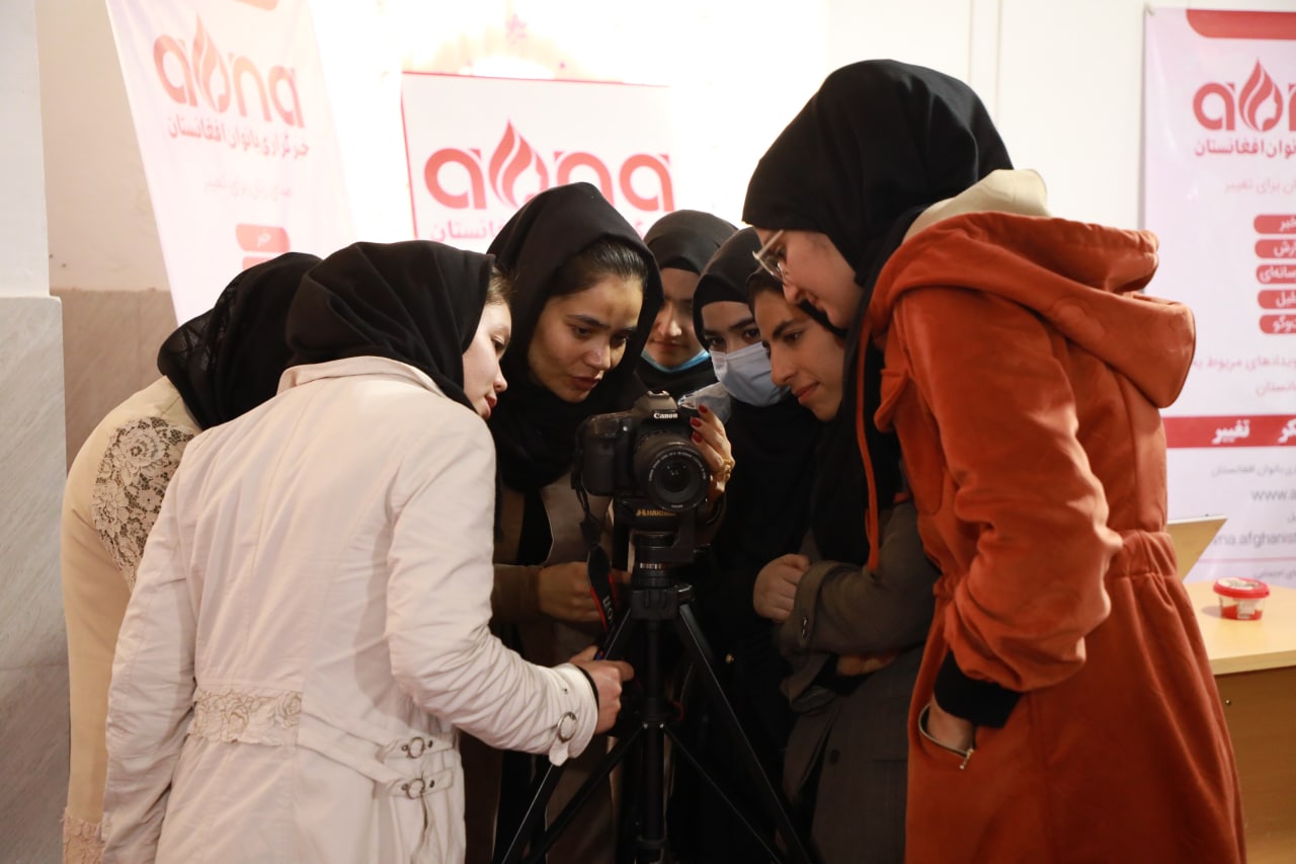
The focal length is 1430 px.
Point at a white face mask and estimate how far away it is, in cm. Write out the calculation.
Location: (748, 375)
Edge pixels: (716, 351), (781, 400)
Span in the image = sqrt((781 - 716)**2 + (400 - 351)**2) = 81 px
True span ~ 12.0 cm
Depth = focal length * true span / span in the image = 1430 * 12.0 / 81 = 211.9 cm
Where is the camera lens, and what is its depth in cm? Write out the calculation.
Location: (670, 471)
Edge pixels: (644, 439), (698, 504)
Span in the image = sqrt((698 - 644)**2 + (504 - 439)**2) = 85 px
True span ~ 10.4 cm
Depth = focal length * true span / span in the image = 1430 * 10.4 / 85 = 175.0 cm
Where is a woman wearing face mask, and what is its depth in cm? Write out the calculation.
Location: (737, 560)
Edge pixels: (727, 856), (753, 234)
Span in the image = sqrt((753 - 727)**2 + (856 - 234)**2) = 623 px
True span ~ 91.2 cm
Depth = focal length * true span / span in the image = 1430 * 91.2 / 623 = 209.3 cm
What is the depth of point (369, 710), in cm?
156.1
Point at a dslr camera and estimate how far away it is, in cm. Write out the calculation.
Location: (643, 457)
Edge pixels: (575, 438), (711, 476)
Span in the image = sqrt((711 - 575)**2 + (476 - 438)**2) = 141 px
True span ~ 17.7 cm
Depth = focal length * true span / span in the image = 1430 * 17.7 / 141 = 179.5 cm
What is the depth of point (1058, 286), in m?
1.461
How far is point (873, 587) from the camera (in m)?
1.728
